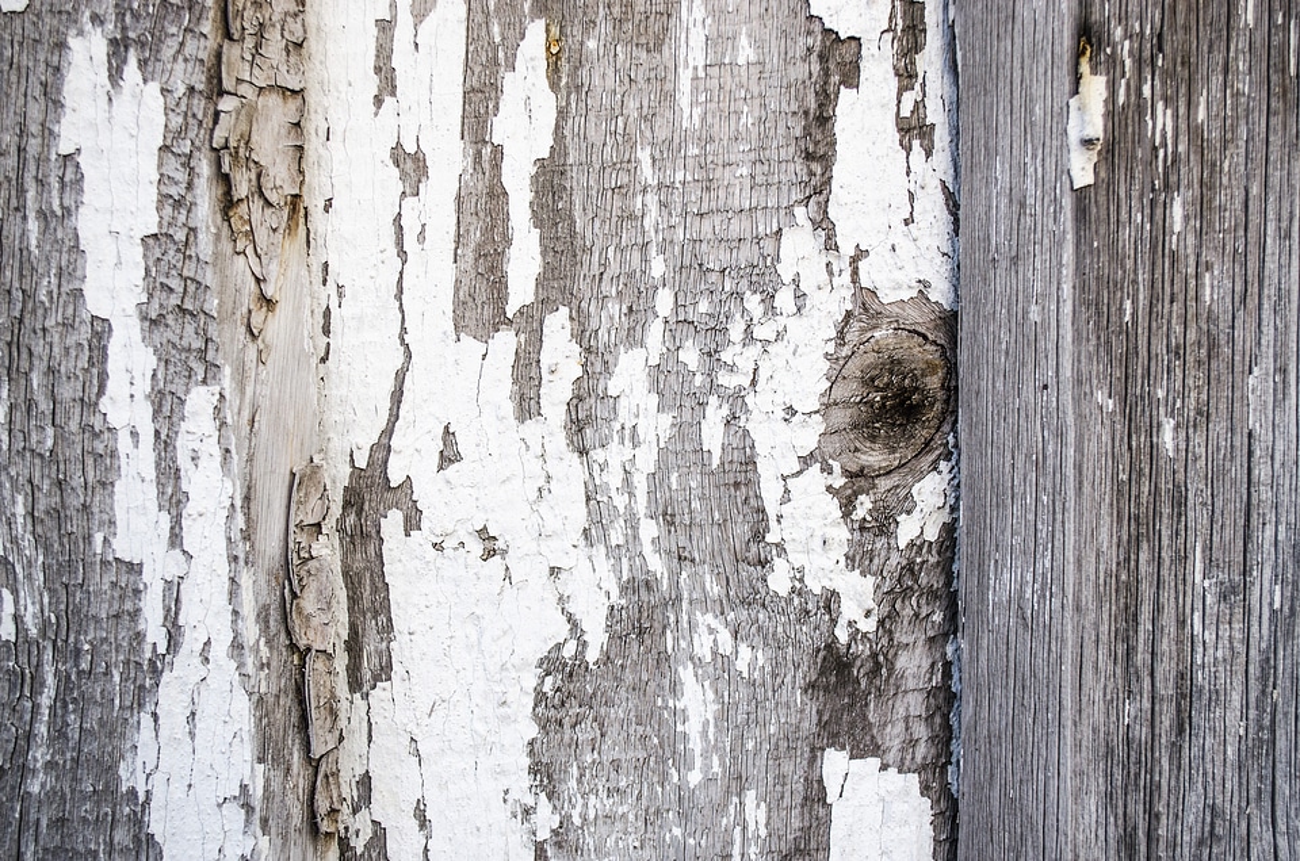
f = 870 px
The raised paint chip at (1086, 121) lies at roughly 0.193 m from the camera.
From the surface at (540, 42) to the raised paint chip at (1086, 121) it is 0.129 m.
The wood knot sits 0.223 m from the camera.
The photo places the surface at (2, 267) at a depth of 0.192 m.
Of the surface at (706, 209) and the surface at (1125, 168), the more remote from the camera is the surface at (706, 209).
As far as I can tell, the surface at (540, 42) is 0.216 m from the camera.
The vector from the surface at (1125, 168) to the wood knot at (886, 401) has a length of 0.074 m.
